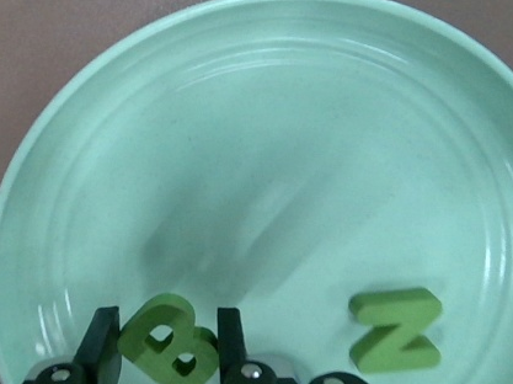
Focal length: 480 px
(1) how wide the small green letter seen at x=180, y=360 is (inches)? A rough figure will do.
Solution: Around 1 inch, I'd say.
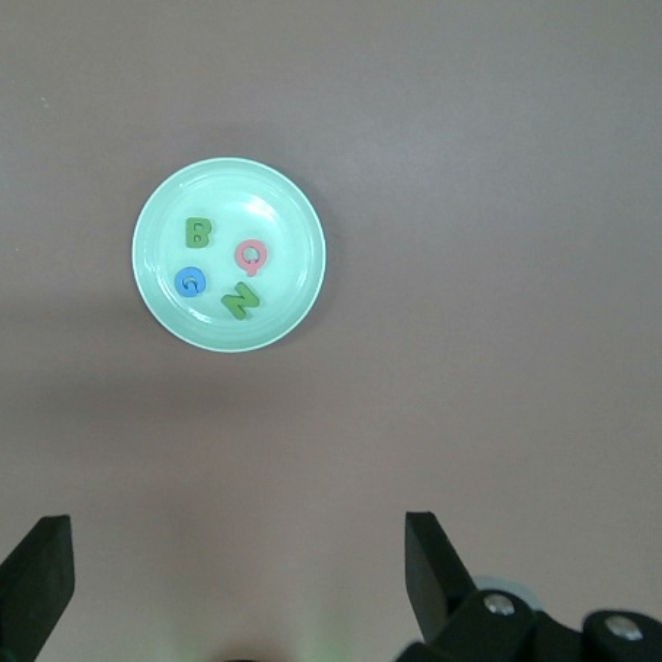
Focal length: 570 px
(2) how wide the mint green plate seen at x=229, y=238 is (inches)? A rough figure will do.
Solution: Around 8 inches, I'd say.
